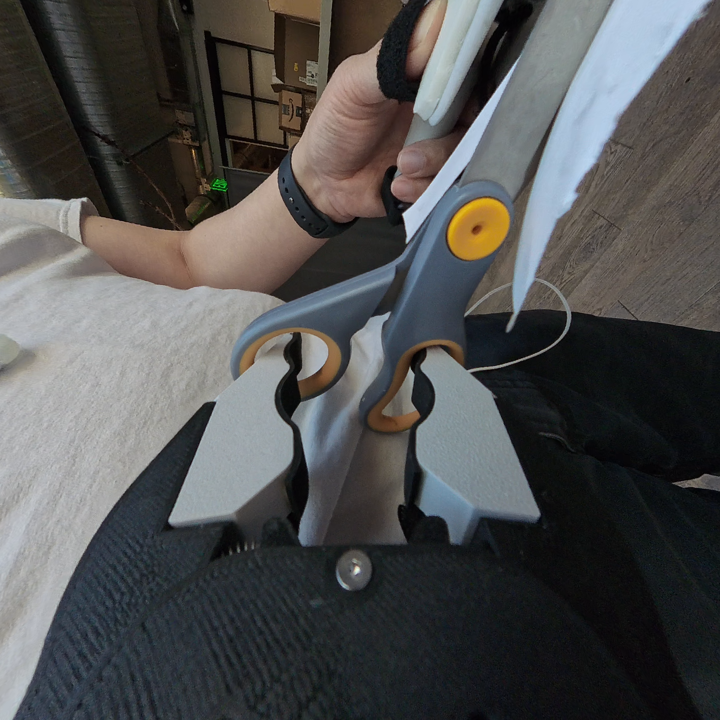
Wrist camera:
Between the spot at (405, 130) and the spot at (533, 336), the one that comes first in depth is the spot at (405, 130).
The spot at (614, 399) lies at roughly thirty-one centimetres from the camera.
Between the spot at (308, 270) and the spot at (277, 415), the object deeper in the scene is the spot at (308, 270).
The spot at (219, 335) sits twenty centimetres from the camera.
From the lens, the spot at (284, 106) is about two hundred fifty-seven centimetres away.
